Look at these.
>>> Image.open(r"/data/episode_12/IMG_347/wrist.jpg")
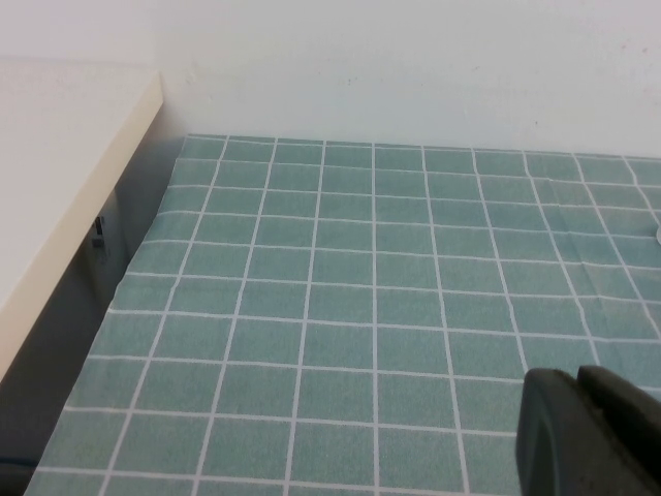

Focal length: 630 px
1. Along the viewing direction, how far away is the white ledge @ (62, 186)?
approx. 43.7 cm
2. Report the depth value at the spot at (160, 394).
approx. 37.7 cm
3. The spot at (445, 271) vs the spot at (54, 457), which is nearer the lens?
the spot at (54, 457)
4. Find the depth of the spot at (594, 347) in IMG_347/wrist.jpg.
approx. 41.9 cm
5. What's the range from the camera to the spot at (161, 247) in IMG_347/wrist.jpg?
approx. 48.6 cm
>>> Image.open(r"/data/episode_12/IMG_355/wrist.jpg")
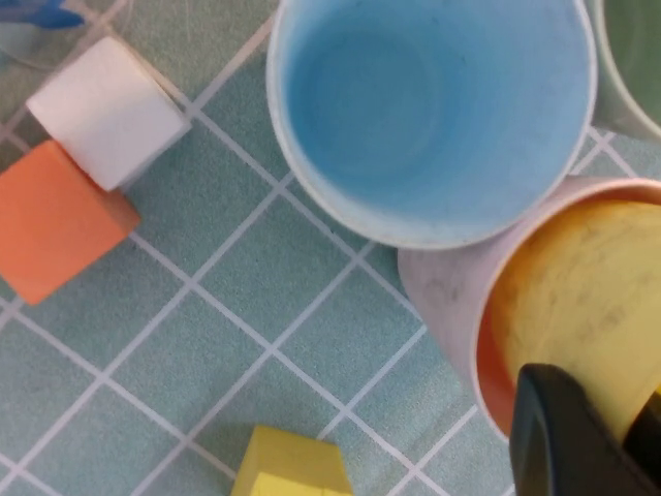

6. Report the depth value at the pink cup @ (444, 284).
approx. 16.8 cm
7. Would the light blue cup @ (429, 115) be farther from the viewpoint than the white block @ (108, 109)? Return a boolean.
true
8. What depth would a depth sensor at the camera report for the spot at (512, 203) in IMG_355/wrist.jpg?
approx. 14.5 cm
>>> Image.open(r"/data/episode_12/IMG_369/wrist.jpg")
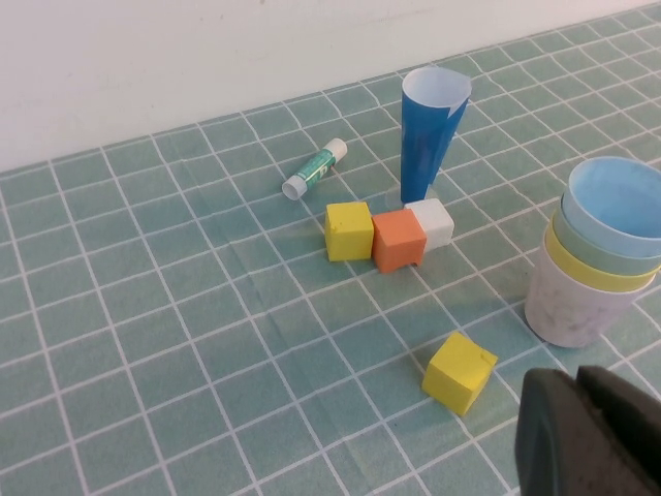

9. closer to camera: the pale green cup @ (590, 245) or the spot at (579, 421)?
the spot at (579, 421)
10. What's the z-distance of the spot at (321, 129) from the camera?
approx. 65.8 cm
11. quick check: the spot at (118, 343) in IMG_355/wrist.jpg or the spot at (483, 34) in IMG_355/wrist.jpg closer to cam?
the spot at (483, 34) in IMG_355/wrist.jpg
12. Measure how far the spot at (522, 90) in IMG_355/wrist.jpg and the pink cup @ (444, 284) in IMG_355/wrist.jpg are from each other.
approx. 5.3 cm
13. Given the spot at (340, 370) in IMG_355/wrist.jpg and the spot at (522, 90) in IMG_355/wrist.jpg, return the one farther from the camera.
the spot at (340, 370) in IMG_355/wrist.jpg
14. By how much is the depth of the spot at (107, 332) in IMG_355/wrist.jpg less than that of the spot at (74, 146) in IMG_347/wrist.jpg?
24.8 cm
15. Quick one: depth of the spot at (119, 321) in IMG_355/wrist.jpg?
approx. 23.2 cm
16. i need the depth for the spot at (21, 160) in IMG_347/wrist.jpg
approx. 46.1 cm
